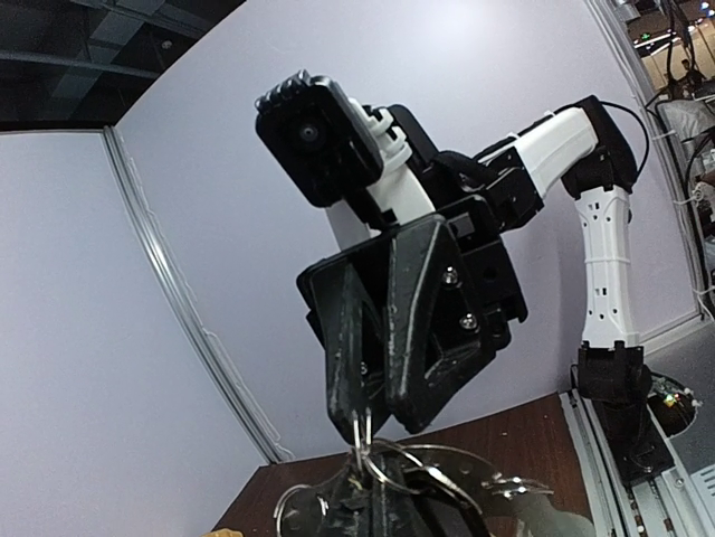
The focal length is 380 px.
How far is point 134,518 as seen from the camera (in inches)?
19.56

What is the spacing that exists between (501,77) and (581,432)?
56.3 cm

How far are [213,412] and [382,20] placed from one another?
2.892 ft

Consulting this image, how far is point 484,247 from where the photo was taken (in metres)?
0.160

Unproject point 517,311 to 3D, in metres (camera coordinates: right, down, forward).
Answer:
(0.068, 0.015, 0.162)

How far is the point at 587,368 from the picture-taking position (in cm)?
39.0

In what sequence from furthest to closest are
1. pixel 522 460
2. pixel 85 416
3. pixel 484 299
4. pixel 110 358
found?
pixel 110 358, pixel 85 416, pixel 522 460, pixel 484 299

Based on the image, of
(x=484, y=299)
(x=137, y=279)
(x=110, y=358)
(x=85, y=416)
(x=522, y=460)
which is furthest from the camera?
(x=137, y=279)

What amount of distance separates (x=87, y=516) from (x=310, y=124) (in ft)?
2.315

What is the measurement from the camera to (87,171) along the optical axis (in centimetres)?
68.8

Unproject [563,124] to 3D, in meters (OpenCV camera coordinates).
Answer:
(0.207, -0.163, 0.339)

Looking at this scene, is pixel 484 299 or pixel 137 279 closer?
pixel 484 299

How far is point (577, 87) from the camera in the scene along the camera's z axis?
1.604 ft

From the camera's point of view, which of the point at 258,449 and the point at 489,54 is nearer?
the point at 489,54

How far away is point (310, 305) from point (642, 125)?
0.614 meters

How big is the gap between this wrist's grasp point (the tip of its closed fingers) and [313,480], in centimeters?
69.6

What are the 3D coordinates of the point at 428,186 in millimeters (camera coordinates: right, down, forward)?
(40, -62, 244)

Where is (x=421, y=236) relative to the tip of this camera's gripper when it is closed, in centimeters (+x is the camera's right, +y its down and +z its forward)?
(2.0, -6.9, 5.1)

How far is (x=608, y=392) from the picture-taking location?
0.359 meters

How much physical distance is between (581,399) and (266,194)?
0.674 metres

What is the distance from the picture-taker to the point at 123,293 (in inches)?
27.34

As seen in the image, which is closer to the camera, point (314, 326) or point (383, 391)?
point (383, 391)

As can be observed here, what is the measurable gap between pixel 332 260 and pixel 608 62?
2.006 feet

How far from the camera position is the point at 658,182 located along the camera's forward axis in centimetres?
48.9

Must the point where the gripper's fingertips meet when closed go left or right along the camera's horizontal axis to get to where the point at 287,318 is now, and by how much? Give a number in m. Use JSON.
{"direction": "left", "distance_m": 0.166}

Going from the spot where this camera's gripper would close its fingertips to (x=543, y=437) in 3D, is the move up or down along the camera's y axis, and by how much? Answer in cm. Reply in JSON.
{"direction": "down", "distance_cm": 19.2}

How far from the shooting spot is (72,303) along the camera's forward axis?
1.875 feet
